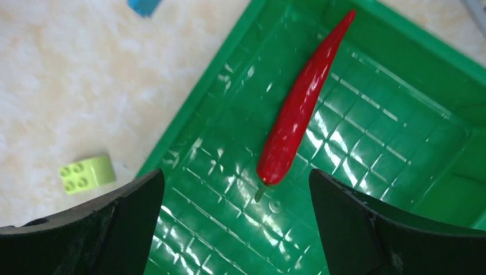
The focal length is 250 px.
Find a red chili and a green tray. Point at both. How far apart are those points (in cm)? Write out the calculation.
Red chili: pixel (284, 140), depth ≈ 22.7 cm
Green tray: pixel (395, 136), depth ≈ 24.3 cm
Offset across the image ≈ 11.3 cm
Depth offset = 24.3 - 22.7 = 1.6 cm
Distance = √(offset across the image² + depth offset²) = √(11.3² + 1.6²) = 11.4 cm
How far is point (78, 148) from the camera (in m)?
0.28
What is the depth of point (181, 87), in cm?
26.6
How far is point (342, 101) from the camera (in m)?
0.25
